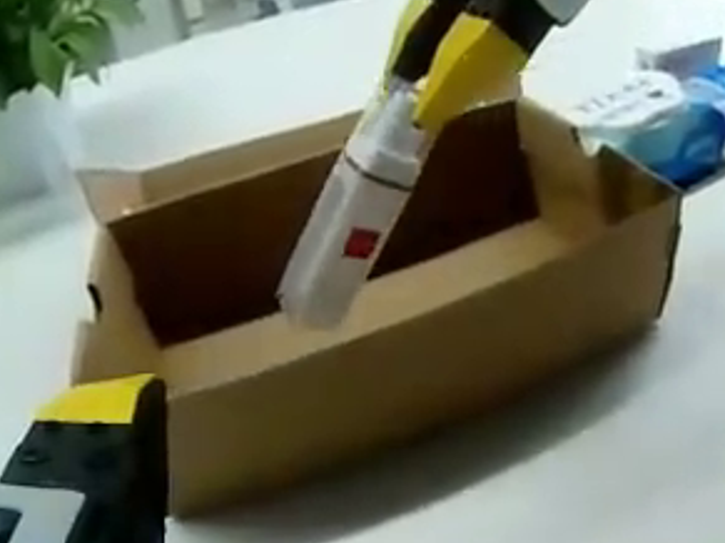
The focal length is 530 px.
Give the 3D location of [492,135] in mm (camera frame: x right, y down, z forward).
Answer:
(86, -90, 336)

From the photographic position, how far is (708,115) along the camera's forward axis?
33.4 centimetres

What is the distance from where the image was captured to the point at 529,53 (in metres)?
0.180

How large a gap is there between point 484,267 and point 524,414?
0.381ft

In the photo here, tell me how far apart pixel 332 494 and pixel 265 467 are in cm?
3.7

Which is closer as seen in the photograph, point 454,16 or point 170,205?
point 454,16

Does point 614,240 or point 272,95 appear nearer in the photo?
point 614,240

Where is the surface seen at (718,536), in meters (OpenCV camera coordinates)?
(0.146, 0.129, 0.175)

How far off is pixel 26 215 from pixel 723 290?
0.674 metres

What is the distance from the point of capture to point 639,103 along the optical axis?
33.8 centimetres

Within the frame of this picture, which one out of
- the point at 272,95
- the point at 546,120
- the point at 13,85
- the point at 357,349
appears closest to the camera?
the point at 357,349

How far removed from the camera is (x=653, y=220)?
0.217 m

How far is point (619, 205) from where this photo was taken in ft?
0.881

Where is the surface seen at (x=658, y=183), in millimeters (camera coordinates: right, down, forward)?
(143, -38, 226)

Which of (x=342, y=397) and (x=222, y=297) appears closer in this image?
(x=342, y=397)

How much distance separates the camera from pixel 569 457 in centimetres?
23.1

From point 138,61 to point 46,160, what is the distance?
56.5 centimetres

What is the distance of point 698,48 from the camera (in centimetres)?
42.8

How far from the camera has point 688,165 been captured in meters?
0.346

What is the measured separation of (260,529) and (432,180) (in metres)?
0.237

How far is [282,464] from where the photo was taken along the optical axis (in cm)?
23.2

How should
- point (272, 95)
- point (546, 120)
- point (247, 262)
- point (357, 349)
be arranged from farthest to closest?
point (272, 95) > point (247, 262) > point (546, 120) > point (357, 349)

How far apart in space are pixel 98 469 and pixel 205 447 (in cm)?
13.7
